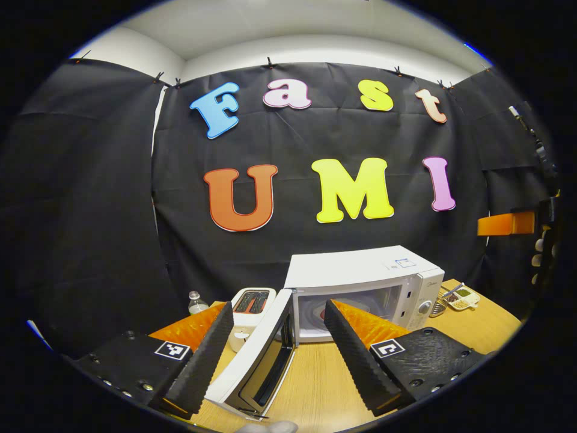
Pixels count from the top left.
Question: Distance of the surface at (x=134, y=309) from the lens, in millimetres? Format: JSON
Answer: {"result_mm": 481}

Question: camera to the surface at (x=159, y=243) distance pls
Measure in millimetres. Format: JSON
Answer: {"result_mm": 660}

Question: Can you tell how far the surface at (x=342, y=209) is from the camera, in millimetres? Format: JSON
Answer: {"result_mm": 715}

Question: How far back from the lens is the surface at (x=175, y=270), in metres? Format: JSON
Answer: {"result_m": 0.697}

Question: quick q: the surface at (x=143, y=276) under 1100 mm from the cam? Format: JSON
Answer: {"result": true}

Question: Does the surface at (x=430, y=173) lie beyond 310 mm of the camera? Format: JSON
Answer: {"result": true}

